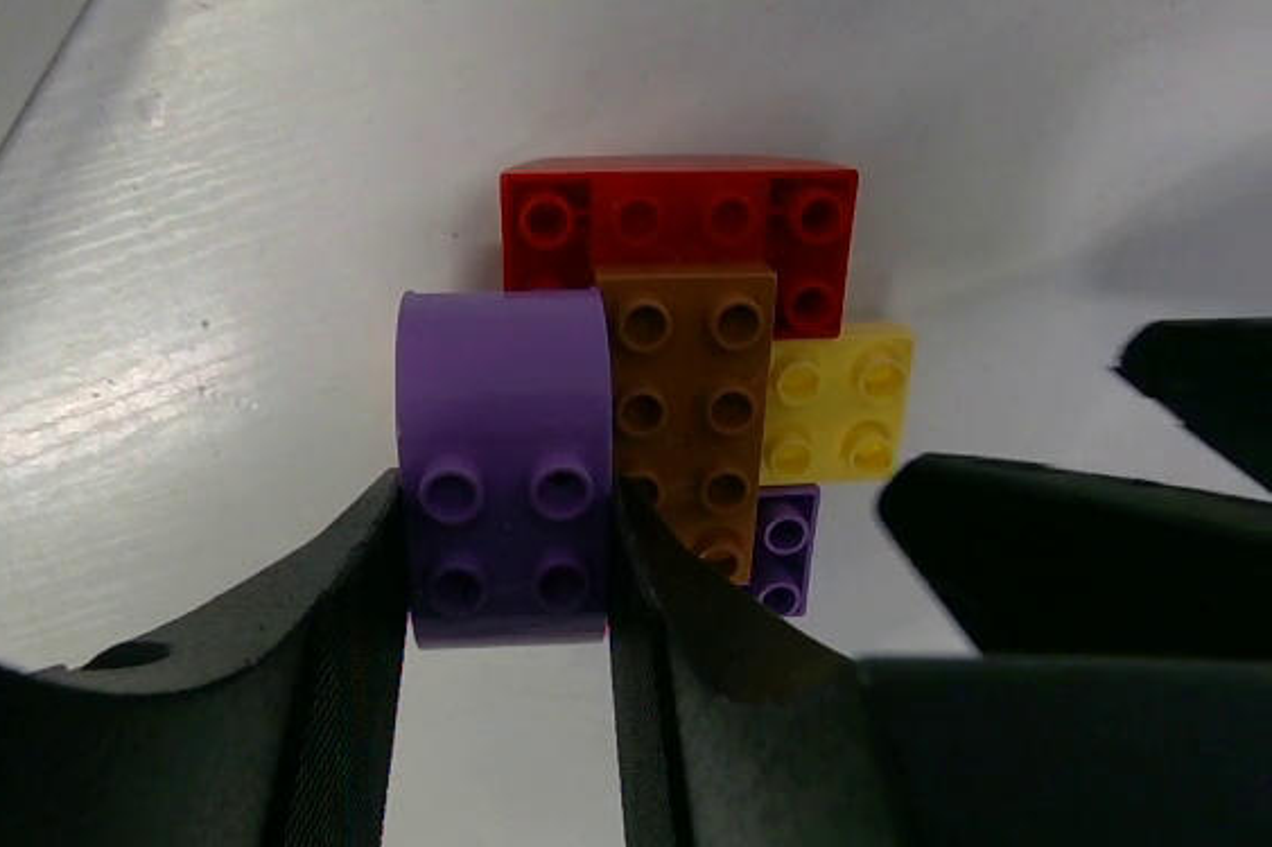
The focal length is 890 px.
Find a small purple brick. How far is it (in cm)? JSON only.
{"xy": [787, 547], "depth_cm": 17.1}
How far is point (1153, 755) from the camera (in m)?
0.032
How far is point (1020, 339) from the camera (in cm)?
19.6
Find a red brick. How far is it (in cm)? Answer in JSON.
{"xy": [685, 224], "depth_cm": 14.9}
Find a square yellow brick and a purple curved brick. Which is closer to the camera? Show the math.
Square yellow brick: at (839, 405), depth ≈ 16.5 cm
Purple curved brick: at (504, 446), depth ≈ 12.7 cm
Depths: 12.7 < 16.5
Answer: purple curved brick
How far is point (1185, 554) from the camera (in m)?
0.090
